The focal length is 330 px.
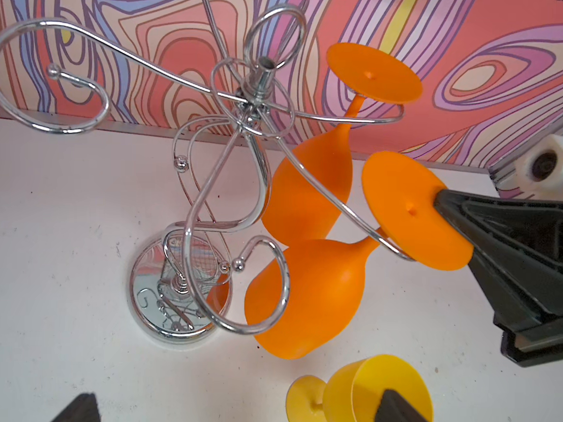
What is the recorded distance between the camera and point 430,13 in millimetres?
534

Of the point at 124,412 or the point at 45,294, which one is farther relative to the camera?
the point at 45,294

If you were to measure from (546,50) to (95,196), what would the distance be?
2.528 feet

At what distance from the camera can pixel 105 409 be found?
0.343 metres

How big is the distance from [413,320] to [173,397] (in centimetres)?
39.7

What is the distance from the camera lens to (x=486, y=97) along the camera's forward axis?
69.4 cm

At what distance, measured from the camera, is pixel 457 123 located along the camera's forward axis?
0.736 meters

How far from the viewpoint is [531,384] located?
1.930ft

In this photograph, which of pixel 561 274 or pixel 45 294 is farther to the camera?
pixel 45 294

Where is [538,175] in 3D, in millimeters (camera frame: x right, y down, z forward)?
(183, -23, 270)

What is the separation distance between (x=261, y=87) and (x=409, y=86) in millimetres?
126

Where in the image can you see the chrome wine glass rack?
(177, 296)

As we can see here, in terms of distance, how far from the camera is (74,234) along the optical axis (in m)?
0.424

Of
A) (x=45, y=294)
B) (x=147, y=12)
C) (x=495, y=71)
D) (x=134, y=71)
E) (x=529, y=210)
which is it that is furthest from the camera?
(x=495, y=71)

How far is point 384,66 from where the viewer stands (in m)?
0.271

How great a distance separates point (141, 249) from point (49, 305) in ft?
0.445

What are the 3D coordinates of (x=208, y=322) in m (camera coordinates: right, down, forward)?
(-0.101, 0.142, 0.423)

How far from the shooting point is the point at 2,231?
1.275ft
